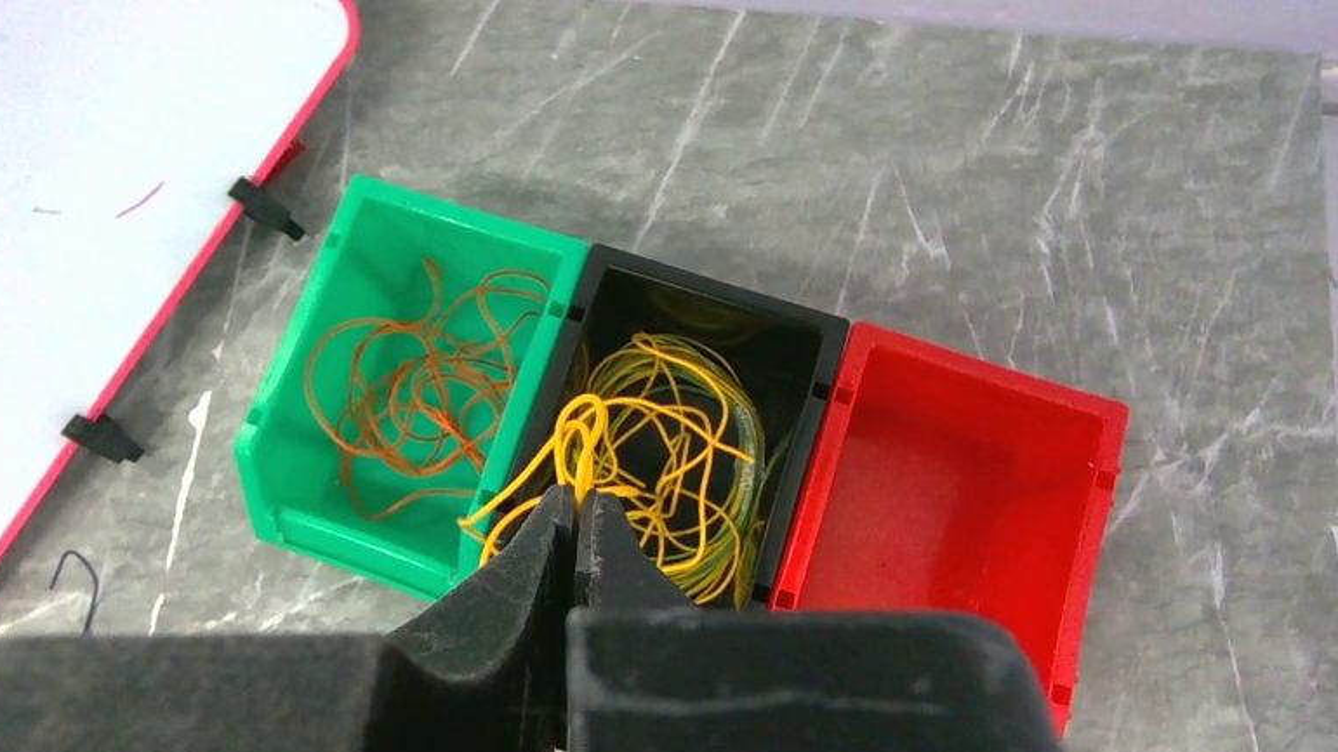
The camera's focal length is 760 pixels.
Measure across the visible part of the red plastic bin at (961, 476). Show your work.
True size ≈ 12.1 cm
Opposite edges: (805, 479), (1093, 569)
Size in pixels = √((1093 − 805)² + (569 − 479)²) = 302 px
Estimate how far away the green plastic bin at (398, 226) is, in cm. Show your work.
True size ≈ 18.1 cm
Opposite edges: (334, 564), (462, 207)
Size in pixels = √((462 − 334)² + (564 − 207)²) = 379 px
Distance from the camera = focal length × true size ÷ size in pixels = 760 × 18.1 ÷ 379 = 36.3 cm
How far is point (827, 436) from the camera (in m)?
0.317
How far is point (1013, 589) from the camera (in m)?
0.342
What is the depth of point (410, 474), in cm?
40.1
